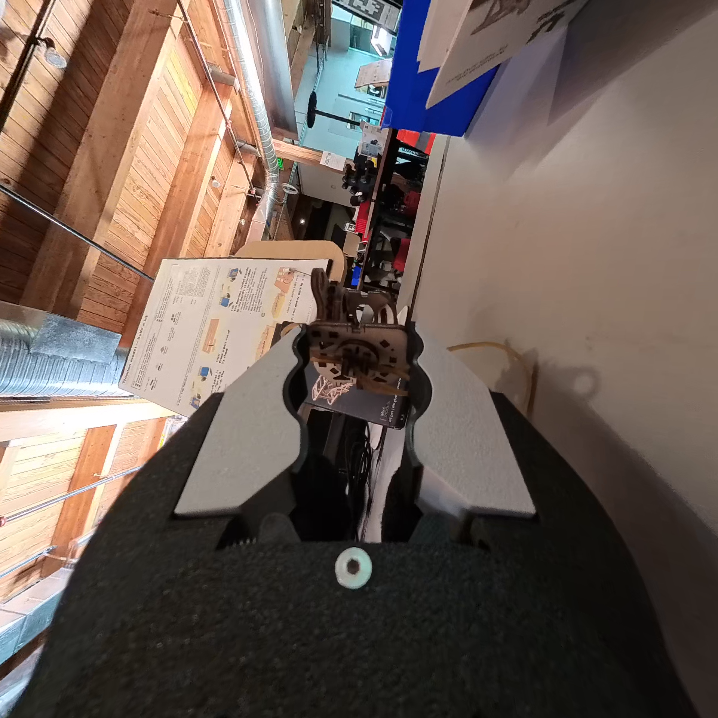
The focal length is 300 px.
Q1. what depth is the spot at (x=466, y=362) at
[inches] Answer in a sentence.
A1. The distance between the lens and the spot at (x=466, y=362) is 8.0 inches.

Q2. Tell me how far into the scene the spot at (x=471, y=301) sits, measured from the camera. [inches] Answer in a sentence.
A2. The depth at the spot at (x=471, y=301) is 8.7 inches.

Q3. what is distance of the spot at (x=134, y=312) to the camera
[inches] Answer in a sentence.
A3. The distance between the lens and the spot at (x=134, y=312) is 150.8 inches.

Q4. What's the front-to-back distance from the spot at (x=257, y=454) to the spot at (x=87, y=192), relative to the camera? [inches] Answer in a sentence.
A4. Relative to the camera, the spot at (x=87, y=192) is deeper than the spot at (x=257, y=454) by 103.3 inches.

